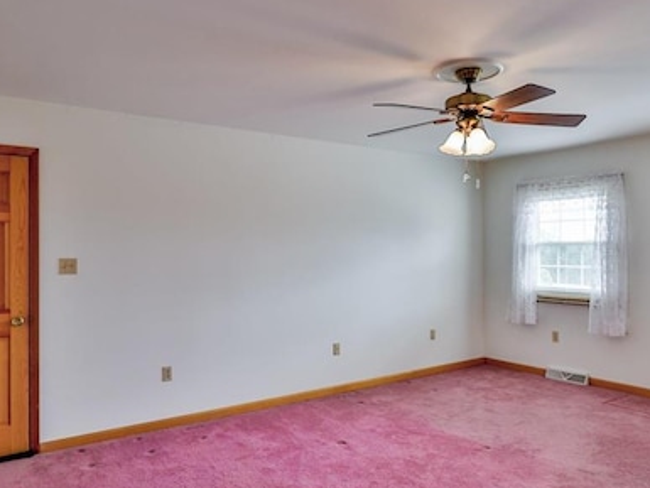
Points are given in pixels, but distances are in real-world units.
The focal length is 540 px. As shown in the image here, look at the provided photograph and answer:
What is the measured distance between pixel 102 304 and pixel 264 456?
1604 mm

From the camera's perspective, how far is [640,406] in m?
4.45

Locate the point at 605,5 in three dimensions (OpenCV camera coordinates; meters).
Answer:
(1.17, -0.99, 2.19)

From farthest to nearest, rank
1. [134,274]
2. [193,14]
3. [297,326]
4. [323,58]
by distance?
[297,326]
[134,274]
[323,58]
[193,14]

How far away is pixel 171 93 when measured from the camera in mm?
3601

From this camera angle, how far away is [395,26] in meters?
2.45

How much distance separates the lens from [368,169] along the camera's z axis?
536 cm

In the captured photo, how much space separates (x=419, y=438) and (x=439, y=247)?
2567 millimetres

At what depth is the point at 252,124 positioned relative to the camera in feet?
14.5

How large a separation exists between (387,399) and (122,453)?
7.31 feet

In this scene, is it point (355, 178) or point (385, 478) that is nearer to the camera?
point (385, 478)

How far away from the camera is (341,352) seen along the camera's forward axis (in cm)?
514

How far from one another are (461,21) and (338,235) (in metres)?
2.95

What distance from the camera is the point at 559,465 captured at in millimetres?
3266

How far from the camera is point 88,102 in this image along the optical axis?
3.82 metres

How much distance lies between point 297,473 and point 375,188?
2.97m

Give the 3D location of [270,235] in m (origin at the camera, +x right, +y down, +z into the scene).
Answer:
(-0.46, -0.07, 4.76)

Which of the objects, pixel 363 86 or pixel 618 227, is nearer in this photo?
pixel 363 86

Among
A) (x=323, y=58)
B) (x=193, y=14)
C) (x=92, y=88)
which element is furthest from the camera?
(x=92, y=88)

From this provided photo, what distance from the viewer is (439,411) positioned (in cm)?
444

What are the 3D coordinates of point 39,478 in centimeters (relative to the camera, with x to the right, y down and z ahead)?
(-169, 140, 332)

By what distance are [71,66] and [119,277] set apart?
5.15 feet
